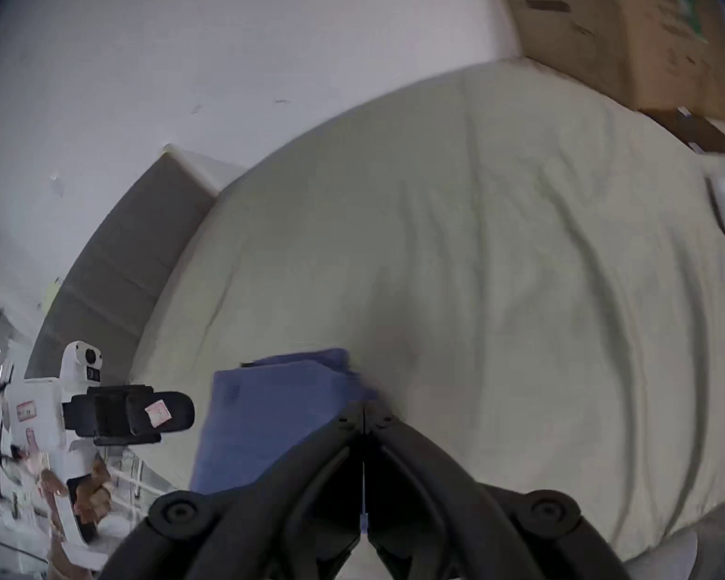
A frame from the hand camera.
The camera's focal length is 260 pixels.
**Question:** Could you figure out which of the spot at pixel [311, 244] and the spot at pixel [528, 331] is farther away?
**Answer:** spot at pixel [311, 244]

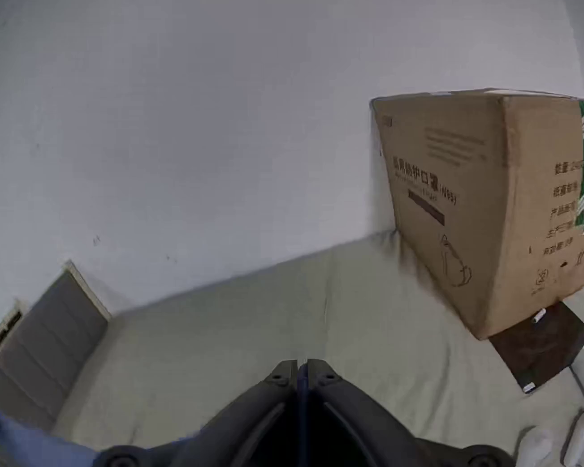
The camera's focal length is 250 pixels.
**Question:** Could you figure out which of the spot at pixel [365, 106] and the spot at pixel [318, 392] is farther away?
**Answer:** spot at pixel [365, 106]

